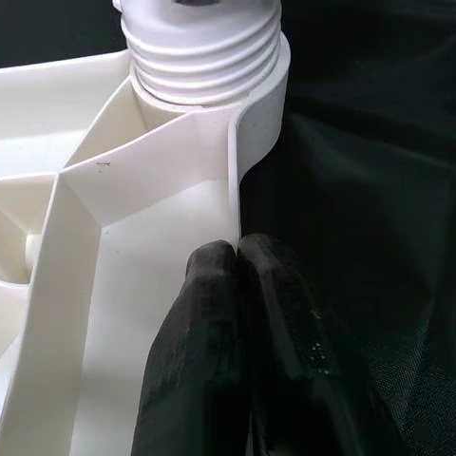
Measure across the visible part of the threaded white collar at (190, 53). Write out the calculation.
True size ≈ 4.9 cm
Endpoints: (130, 53), (275, 53)
Size in pixels = 275 - 130 = 145 px
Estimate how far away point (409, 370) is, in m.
0.109
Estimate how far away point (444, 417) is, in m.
0.101
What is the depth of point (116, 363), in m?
0.130
